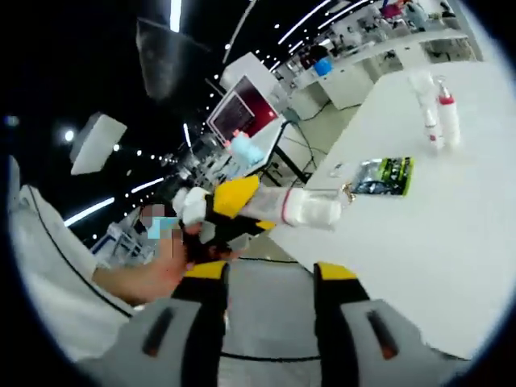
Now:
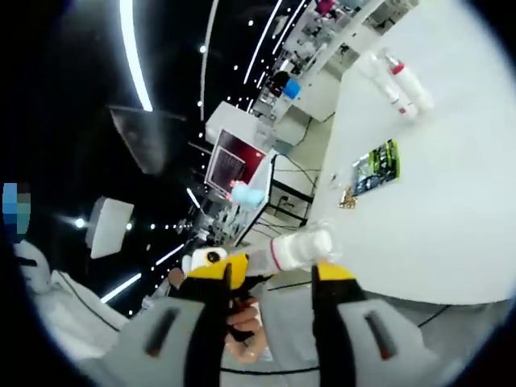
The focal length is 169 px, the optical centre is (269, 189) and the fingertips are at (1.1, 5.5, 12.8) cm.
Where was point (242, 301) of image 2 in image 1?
[217, 252]
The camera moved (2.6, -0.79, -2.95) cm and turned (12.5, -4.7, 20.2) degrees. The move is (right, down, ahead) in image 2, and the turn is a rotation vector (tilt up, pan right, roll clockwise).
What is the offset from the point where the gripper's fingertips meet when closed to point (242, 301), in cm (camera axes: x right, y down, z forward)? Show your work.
Match in image 1: (217, 252)
Lens distortion: too large to triangulate
Estimated depth: about 19.7 cm
Right of the camera: about -3.8 cm
Down from the camera: about 15.7 cm
From the fingertips = (right, down, depth) - fingertips = (-3.8, 15.7, 19.7) - (1.1, 5.5, 12.8) = (-4.9, 10.2, 6.9) cm
Would closing now pinch that exact spot? no
